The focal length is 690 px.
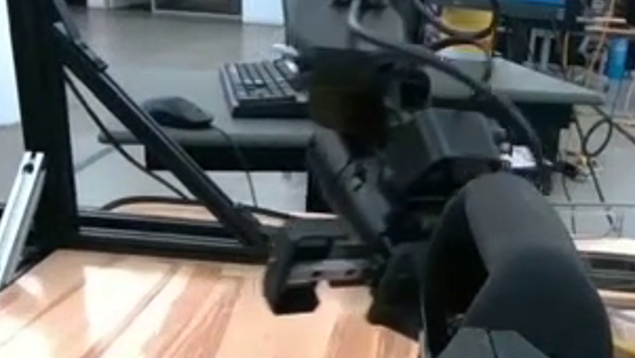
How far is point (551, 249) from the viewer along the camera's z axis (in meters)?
0.195

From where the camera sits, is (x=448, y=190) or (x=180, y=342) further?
(x=180, y=342)

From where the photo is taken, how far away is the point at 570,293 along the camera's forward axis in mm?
188

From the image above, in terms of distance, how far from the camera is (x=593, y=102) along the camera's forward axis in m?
1.125

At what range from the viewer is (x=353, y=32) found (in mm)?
395

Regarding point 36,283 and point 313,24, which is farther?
point 36,283

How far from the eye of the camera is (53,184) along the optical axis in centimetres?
78.0

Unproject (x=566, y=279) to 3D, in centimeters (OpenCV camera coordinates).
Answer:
(7.2, 2.9, 18.9)

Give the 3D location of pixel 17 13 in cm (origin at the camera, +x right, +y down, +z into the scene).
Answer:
(-28.3, -15.7, 73.1)

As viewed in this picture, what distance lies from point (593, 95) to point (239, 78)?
644mm

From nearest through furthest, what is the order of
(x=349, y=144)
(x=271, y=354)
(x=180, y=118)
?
(x=349, y=144) < (x=271, y=354) < (x=180, y=118)

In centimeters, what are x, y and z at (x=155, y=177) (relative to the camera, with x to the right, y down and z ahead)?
(-20.3, 0.1, 93.0)

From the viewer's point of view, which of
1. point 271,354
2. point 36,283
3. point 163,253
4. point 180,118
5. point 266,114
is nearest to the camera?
point 271,354

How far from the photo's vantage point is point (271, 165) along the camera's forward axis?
107.8 centimetres

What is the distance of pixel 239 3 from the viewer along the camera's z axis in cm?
532.8

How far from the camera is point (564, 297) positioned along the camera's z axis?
188 mm

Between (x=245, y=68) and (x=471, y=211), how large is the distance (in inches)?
47.96

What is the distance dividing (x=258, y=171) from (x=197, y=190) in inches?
12.59

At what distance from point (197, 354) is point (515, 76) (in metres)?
0.892

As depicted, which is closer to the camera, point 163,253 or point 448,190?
point 448,190

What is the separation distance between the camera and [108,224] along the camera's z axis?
83.3 centimetres

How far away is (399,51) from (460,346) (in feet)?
1.015

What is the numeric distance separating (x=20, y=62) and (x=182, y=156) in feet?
0.580
